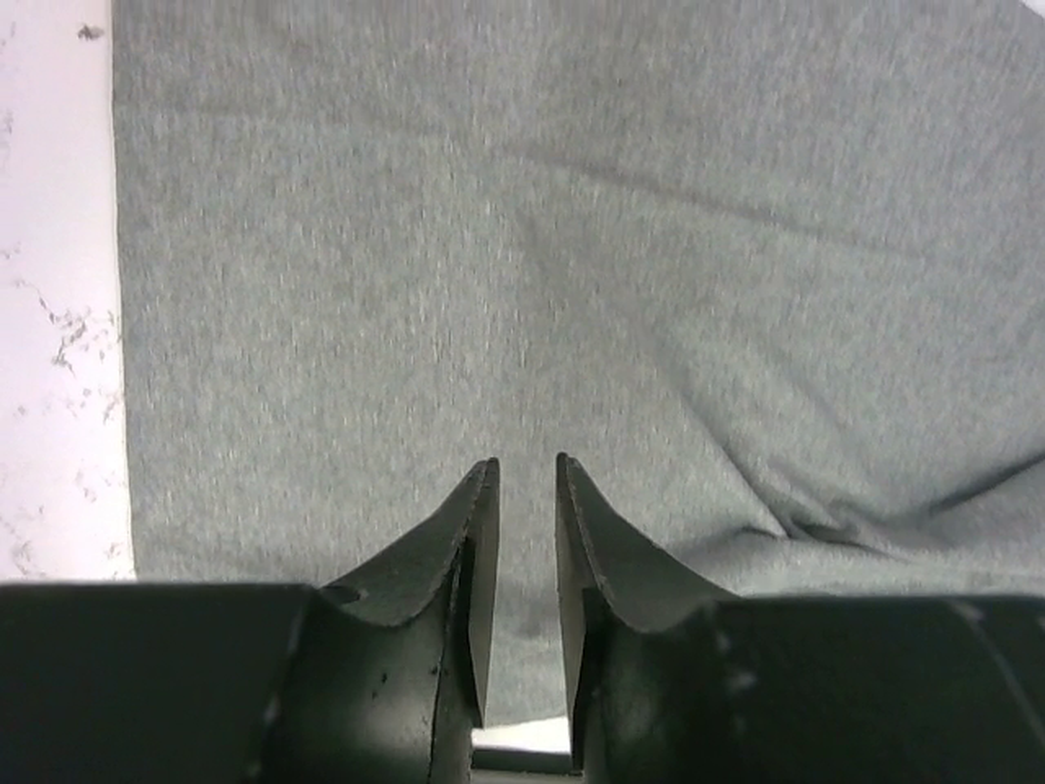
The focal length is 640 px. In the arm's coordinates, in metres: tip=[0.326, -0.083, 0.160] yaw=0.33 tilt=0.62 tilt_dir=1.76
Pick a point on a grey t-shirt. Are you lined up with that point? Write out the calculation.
Grey t-shirt: at (712, 249)
Going straight down, the gripper lands at: (495, 349)
Gap right in the picture ≈ 0.098 m
Gap up in the picture ≈ 0.043 m
Picture right, in the arm's axes = (cos(yaw), sin(yaw)) = (cos(0.33), sin(0.33)) = (0.946, 0.324)
Picture up, in the arm's axes = (-sin(yaw), cos(yaw)) = (-0.324, 0.946)
Move = gap right · picture right + gap up · picture up = 0.098 · (0.946, 0.324) + 0.043 · (-0.324, 0.946) = (0.079, 0.072) m
Goal = tip + move = (0.326, -0.083) + (0.079, 0.072) = (0.405, -0.011) m
Distance to move = √(0.079² + 0.072²) = 0.107 m
Lined up (within 0.02 m)? 0.107 ≥ 0.02, so no
